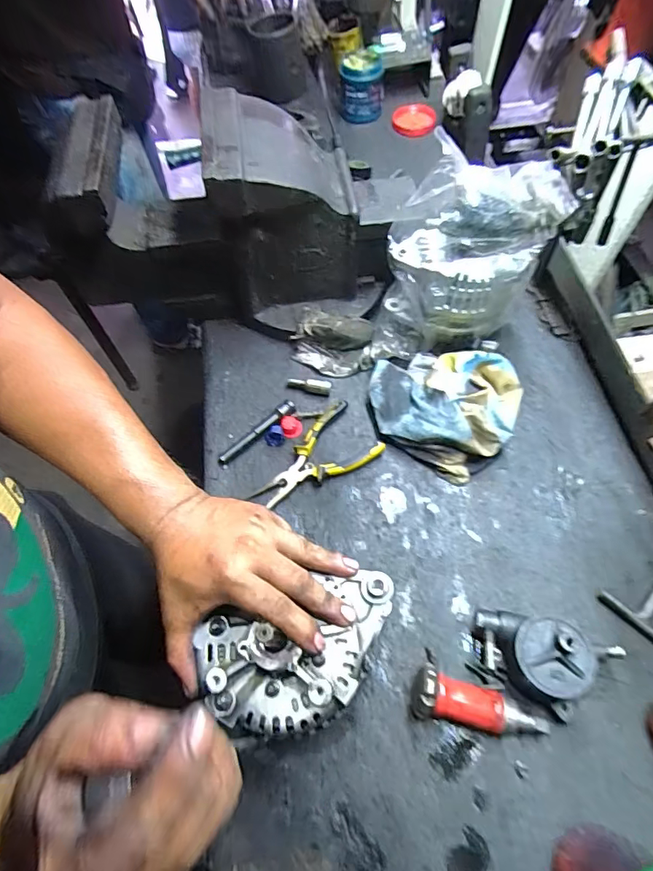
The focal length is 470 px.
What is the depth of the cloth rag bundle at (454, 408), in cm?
66.3
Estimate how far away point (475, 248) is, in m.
0.543
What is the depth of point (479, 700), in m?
0.462
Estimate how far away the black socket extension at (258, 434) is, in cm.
67.1
